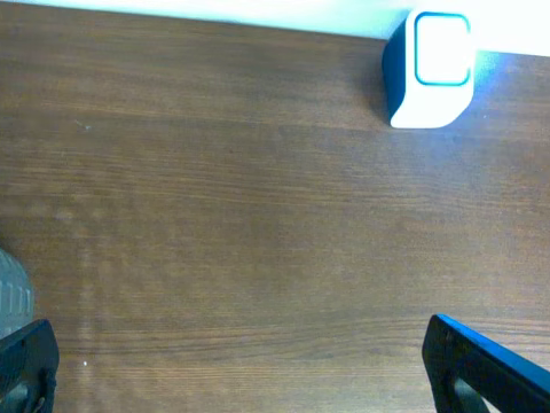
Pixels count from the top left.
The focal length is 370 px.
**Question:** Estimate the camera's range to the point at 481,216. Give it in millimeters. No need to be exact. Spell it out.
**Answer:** Four hundred ninety-seven millimetres

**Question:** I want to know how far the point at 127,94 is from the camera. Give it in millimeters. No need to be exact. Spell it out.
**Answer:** Four hundred thirty-nine millimetres

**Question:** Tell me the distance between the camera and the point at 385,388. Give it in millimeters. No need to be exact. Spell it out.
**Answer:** Four hundred nine millimetres

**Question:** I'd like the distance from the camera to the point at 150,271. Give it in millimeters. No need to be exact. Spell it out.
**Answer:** Three hundred eighty-nine millimetres

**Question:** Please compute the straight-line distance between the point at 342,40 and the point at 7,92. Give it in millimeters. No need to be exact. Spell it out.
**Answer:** Four hundred thirty-five millimetres

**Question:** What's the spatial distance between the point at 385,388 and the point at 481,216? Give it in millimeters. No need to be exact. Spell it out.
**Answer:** Two hundred forty-nine millimetres

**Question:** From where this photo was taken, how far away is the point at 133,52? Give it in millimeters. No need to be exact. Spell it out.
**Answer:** Four hundred fifty-six millimetres

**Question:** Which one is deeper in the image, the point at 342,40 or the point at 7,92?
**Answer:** The point at 342,40

